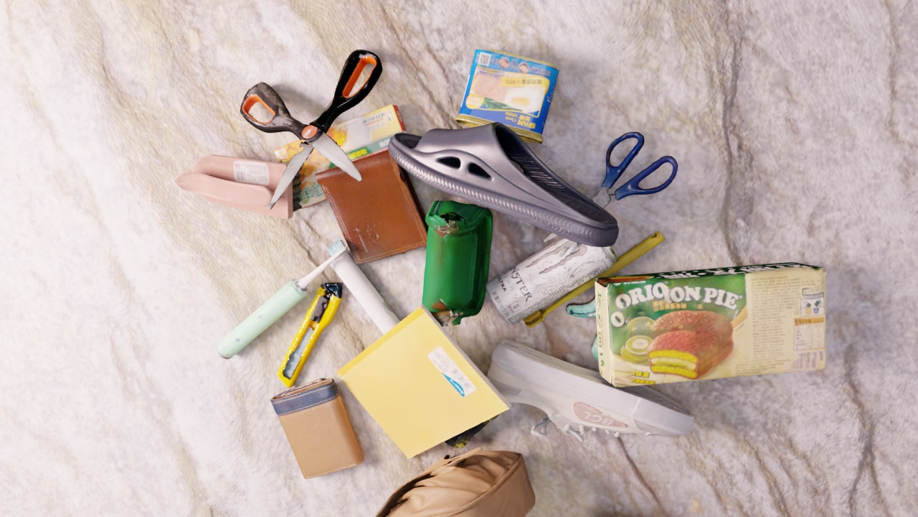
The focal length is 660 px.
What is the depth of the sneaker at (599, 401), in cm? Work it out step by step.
Edges: (489, 365), (688, 434)
True span parallel to the image plane ≈ 24.0 cm
Span in the image = √((688 − 489)² + (434 − 365)²) = 211 px
Depth = focal length × true span / span in the image = 660 × 24.0 / 211 = 75.1 cm
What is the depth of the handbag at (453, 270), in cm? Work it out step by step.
Edges: (460, 202), (454, 325)
True span parallel to the image plane ≈ 13.7 cm
Span in the image = √((460 − 454)² + (325 − 202)²) = 123 px
Depth = focal length × true span / span in the image = 660 × 13.7 / 123 = 73.5 cm
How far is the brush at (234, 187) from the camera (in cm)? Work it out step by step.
Edges: (175, 179), (293, 206)
True span parallel to the image plane ≈ 14.1 cm
Span in the image = √((293 − 175)² + (206 − 179)²) = 121 px
Depth = focal length × true span / span in the image = 660 × 14.1 / 121 = 76.9 cm
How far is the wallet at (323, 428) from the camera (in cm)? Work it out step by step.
Edges: (300, 385), (333, 472)
True span parallel to the image plane ≈ 11.7 cm
Span in the image = √((333 − 300)² + (472 − 385)²) = 93 px
Depth = focal length × true span / span in the image = 660 × 11.7 / 93 = 83.0 cm
